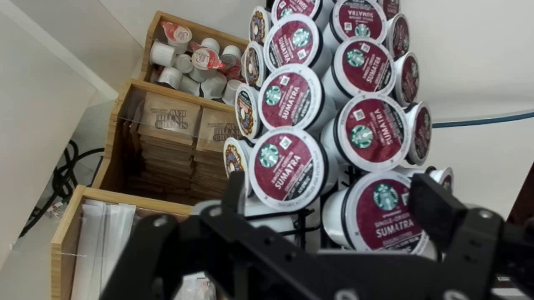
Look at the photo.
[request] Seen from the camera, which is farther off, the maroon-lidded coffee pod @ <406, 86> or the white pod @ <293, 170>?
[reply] the maroon-lidded coffee pod
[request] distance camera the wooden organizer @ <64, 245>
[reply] roughly 25.5 centimeters
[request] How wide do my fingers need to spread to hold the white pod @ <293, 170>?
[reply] roughly 5.1 centimeters
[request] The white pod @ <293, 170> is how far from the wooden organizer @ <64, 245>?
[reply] roughly 21.0 centimeters
